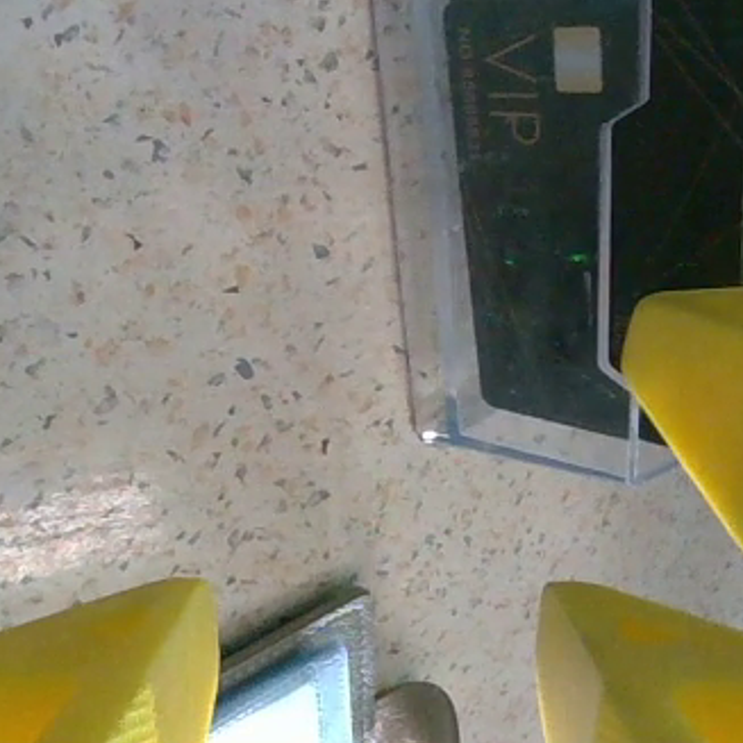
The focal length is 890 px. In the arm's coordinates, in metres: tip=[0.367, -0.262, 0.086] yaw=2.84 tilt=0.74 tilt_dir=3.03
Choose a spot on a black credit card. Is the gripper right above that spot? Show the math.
Black credit card: at (548, 67)
Spot straight below the gripper: (79, 393)
Error right in the image: about 0.075 m
Error up in the image: about 0.049 m
Image right, in the arm's axes = (cos(yaw), sin(yaw)) = (cos(2.84), sin(2.84)) = (-0.955, 0.297)
Image up, in the arm's axes = (-sin(yaw), cos(yaw)) = (-0.297, -0.955)
Move = error right * image right + error up * image up = 0.075 * (-0.955, 0.297) + 0.049 * (-0.297, -0.955) = (-0.086, -0.025) m
Goal = tip + move = (0.367, -0.262) + (-0.086, -0.025) = (0.281, -0.287) m
Distance to move = sqrt((-0.086)^2 + (-0.025)^2) = 0.090 m
Lined up (within 0.02 m)? 0.090 >= 0.02, so no
